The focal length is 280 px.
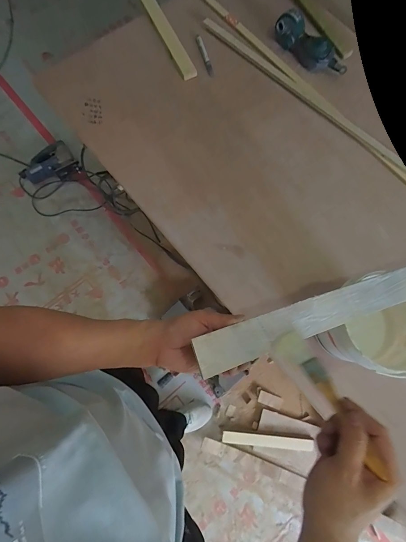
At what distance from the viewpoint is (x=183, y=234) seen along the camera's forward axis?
2.073 feet

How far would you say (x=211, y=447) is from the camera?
45.46 inches

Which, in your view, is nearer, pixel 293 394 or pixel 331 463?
pixel 331 463

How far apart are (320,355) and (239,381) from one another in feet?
2.365

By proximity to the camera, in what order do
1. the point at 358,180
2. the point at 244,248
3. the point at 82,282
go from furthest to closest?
1. the point at 82,282
2. the point at 358,180
3. the point at 244,248

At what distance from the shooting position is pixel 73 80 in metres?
1.256

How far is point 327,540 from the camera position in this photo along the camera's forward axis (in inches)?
10.27

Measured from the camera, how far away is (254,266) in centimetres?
61.6

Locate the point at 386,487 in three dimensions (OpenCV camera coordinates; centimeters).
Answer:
(17.5, 20.7, 26.7)

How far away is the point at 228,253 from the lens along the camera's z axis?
2.025 ft

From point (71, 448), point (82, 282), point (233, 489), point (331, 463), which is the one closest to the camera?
point (71, 448)

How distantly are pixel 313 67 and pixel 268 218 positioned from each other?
427mm

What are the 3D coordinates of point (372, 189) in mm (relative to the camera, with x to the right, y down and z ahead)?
(424, -203, 709)

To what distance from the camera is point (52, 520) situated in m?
0.195

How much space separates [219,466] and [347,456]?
110.1 centimetres

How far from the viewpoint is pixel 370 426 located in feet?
0.964

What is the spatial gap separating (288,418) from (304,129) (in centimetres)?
110.9

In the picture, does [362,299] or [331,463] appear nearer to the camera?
[331,463]

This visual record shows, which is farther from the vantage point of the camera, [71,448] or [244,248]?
[244,248]

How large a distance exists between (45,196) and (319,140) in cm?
135.0

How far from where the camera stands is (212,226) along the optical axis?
0.658m

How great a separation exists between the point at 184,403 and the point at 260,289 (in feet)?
2.810

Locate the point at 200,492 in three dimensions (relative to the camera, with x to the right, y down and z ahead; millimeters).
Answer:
(-10, 911, 1150)
